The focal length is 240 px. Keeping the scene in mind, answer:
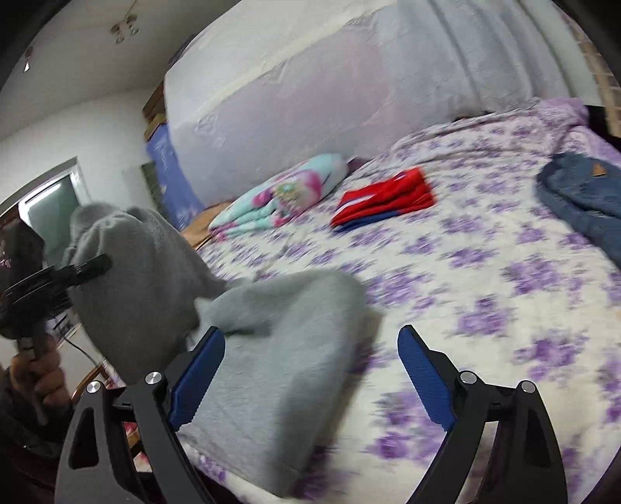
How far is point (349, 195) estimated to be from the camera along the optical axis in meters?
0.57

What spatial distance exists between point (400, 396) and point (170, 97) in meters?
1.70

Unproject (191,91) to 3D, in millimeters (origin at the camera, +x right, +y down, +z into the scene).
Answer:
(-660, -955, 939)

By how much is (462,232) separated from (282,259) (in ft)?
1.05

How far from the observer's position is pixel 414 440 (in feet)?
0.34

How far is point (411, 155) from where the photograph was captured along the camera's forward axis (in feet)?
2.20

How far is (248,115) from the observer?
918 millimetres

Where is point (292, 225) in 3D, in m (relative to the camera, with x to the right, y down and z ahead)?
(-0.046, -0.094, 0.582)

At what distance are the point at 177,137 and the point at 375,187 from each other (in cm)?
123.4

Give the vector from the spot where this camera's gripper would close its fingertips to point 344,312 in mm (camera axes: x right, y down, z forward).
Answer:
(24, 1, 50)

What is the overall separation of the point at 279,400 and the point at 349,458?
0.06 metres

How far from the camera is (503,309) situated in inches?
5.95

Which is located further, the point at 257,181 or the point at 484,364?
the point at 257,181

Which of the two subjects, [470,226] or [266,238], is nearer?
[470,226]

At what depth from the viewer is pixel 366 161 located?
2.853 ft

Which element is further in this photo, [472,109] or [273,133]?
[273,133]

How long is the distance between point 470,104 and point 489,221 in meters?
0.59

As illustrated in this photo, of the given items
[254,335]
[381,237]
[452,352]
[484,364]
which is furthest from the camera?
[381,237]

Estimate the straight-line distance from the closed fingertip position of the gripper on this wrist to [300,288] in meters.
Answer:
0.08

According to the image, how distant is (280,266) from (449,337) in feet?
1.08

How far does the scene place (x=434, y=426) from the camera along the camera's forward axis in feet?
0.35

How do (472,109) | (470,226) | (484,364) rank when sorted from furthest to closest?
(472,109)
(470,226)
(484,364)

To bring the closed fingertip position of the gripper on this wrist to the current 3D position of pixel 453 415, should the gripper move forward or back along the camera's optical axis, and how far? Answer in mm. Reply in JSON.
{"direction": "back", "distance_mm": 75}

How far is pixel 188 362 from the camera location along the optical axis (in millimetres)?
78

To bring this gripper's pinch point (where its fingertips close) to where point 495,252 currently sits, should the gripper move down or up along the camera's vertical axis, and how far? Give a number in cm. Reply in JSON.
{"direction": "up", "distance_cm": 5.0}

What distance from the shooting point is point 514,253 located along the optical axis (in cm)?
19.4

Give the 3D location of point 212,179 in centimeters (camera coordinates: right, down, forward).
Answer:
(-54.8, -47.0, 118.6)
